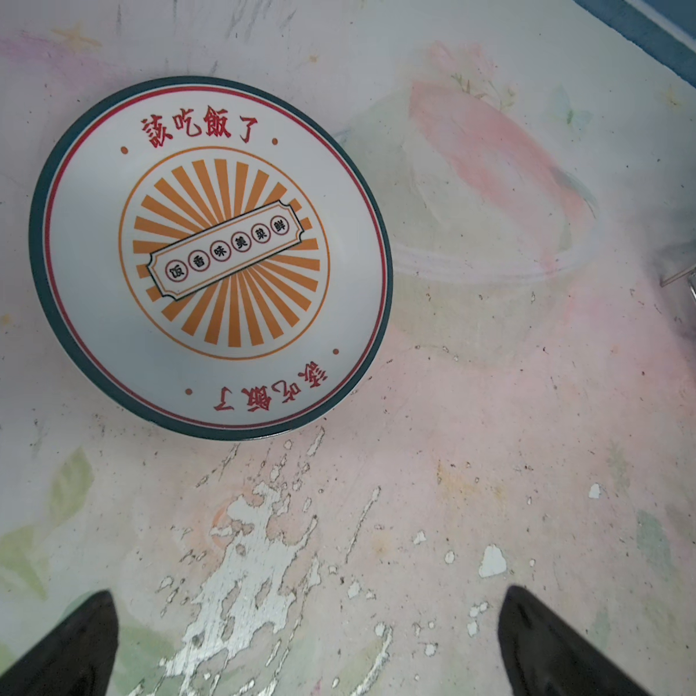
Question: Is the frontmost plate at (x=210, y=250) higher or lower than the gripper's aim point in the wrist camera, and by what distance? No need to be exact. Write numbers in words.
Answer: two inches up

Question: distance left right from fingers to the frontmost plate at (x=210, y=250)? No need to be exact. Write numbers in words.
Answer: two inches left

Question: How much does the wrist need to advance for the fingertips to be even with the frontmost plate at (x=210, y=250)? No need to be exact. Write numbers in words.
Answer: six inches

